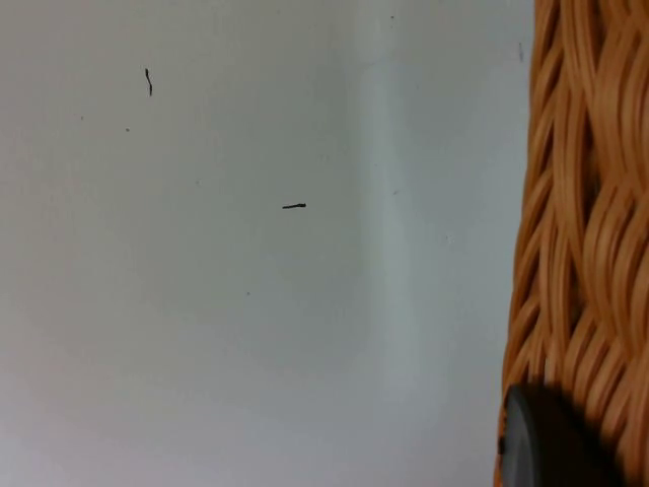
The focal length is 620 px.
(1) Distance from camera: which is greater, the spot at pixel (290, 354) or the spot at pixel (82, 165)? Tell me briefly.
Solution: The spot at pixel (290, 354).
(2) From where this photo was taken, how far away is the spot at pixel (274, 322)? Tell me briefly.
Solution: Maybe 14.4 inches.
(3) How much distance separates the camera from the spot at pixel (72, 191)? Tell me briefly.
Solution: It's about 12.5 inches away.
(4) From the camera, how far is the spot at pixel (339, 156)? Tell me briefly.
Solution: Estimated at 14.6 inches.
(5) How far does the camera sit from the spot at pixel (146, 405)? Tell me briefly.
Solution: 13.4 inches, roughly.
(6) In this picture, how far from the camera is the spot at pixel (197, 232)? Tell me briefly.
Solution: The spot at pixel (197, 232) sits about 13.5 inches away.
